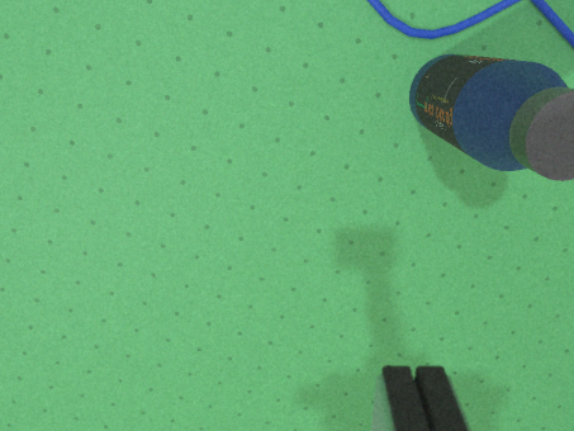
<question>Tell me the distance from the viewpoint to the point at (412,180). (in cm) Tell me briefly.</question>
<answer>Estimated at 30.9cm.</answer>
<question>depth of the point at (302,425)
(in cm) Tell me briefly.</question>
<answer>Roughly 37.3cm.</answer>
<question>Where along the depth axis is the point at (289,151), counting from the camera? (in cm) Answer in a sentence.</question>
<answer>The depth is 30.2cm.</answer>
